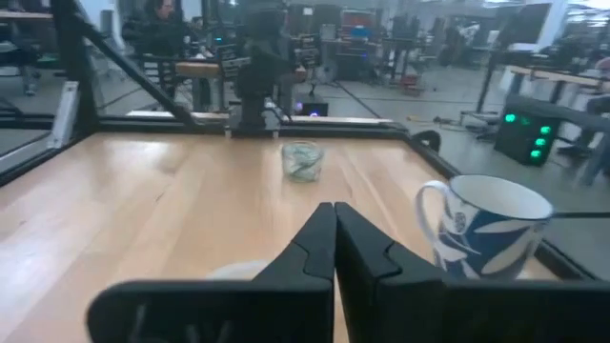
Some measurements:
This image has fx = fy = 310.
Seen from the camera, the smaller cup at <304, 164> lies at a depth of 51.2 cm.
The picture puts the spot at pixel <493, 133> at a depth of 376.5 cm.
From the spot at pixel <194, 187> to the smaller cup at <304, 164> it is 17.8 cm.
